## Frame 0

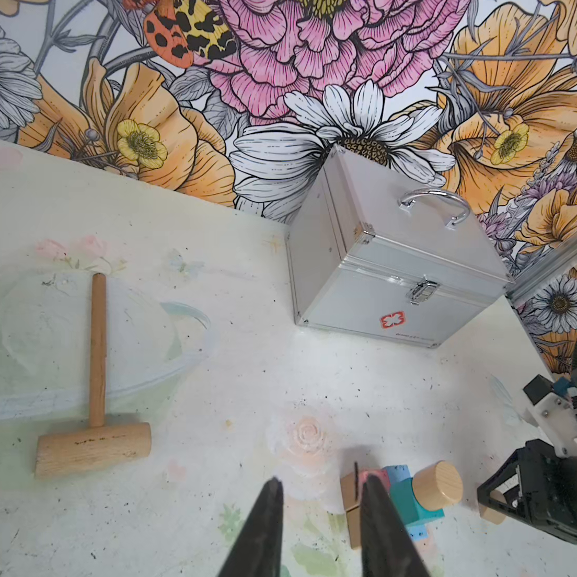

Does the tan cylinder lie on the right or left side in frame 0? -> Right.
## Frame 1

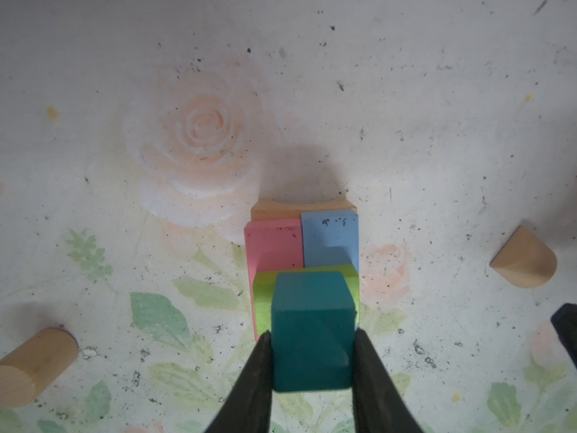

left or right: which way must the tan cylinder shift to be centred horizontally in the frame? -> Right.
